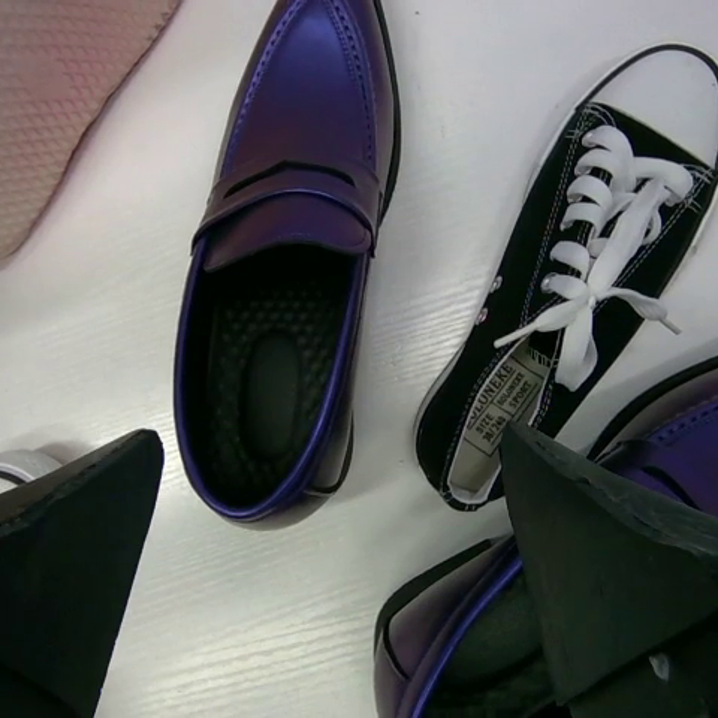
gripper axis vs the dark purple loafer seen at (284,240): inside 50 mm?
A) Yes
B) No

A

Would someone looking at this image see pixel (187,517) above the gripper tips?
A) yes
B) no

B

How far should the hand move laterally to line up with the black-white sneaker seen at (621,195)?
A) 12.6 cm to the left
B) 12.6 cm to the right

B

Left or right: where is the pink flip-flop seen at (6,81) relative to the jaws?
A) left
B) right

A

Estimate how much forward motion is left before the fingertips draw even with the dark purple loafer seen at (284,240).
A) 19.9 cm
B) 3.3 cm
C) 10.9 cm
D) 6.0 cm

C

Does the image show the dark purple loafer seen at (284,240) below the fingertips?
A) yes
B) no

B

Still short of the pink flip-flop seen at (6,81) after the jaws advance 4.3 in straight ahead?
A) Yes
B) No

A

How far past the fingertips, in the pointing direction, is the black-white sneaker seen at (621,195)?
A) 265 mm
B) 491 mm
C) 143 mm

C

